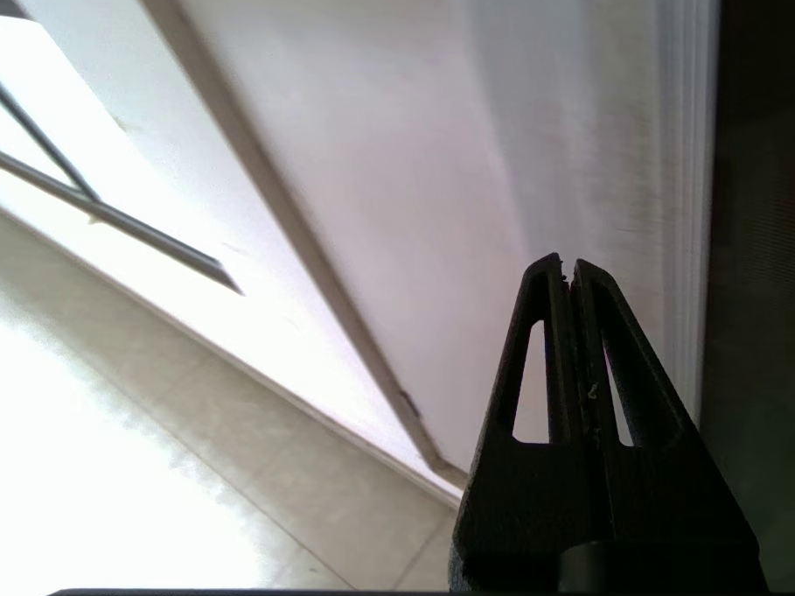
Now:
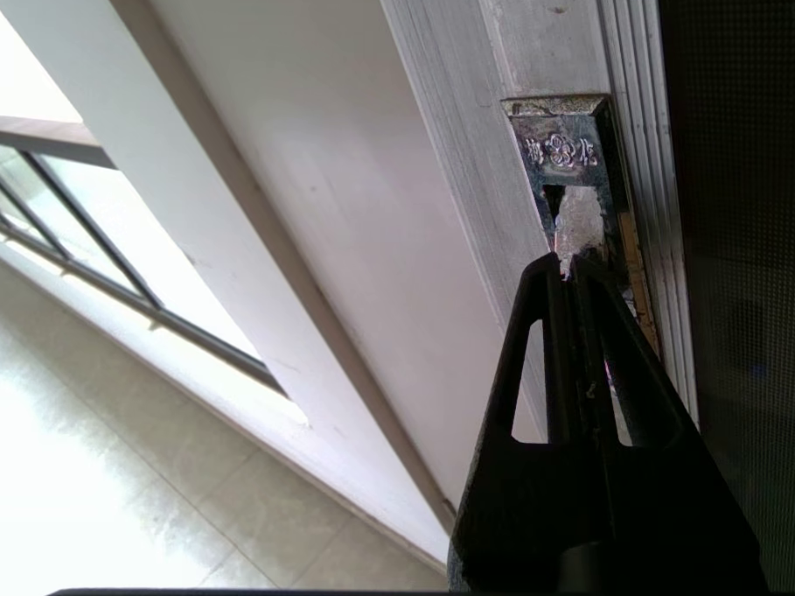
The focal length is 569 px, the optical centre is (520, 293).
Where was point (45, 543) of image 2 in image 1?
out of view
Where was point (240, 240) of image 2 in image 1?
[174, 93]
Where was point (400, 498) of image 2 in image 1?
[356, 393]
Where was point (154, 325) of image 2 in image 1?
[92, 220]
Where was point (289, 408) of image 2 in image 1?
[238, 301]
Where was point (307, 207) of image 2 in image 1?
[247, 47]
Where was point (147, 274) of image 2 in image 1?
[81, 162]
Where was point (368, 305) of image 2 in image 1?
[318, 167]
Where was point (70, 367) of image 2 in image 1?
[4, 270]
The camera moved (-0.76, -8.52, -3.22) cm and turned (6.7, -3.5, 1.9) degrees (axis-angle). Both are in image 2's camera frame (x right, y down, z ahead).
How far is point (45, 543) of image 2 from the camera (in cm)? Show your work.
Match in image 1: out of view, so can't triangulate
Depth by eye: about 211.9 cm
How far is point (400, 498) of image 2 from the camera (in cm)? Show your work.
Match in image 1: (356, 393)
Lens distortion: small
Without the rotation = (356, 393) rotated by (-6.7, 3.5, -1.9) degrees = (394, 466)
Parallax in y = 466 - 498 = -32 px
Pixels from centre = 466 - 293 = 173 px
Depth = (focal length * move down - pixels from centre * move ahead) / parallax = (569 * (-8.52) - 173 * (-3.22)) / (-32) = (-4847.88 - (-557.06)) / (-32) = -4290.82 / (-32) = 134.1 cm
